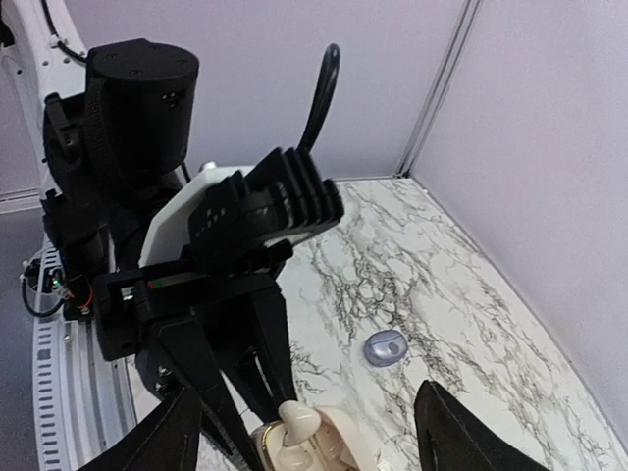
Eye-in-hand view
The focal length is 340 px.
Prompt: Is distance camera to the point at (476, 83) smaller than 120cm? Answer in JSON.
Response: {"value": true}

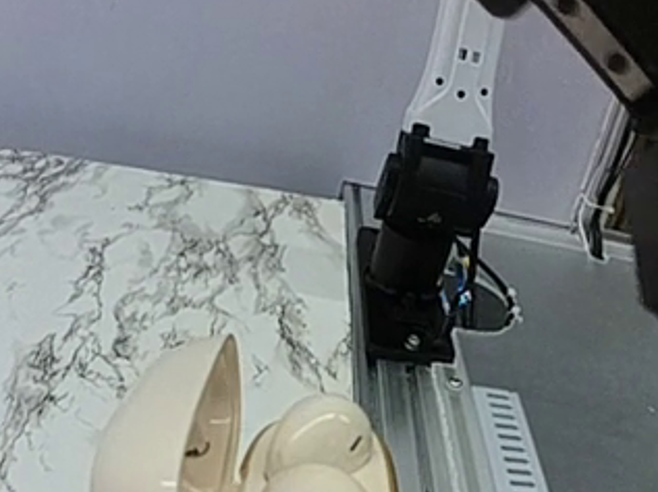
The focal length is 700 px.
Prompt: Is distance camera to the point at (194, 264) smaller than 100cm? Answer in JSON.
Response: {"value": true}

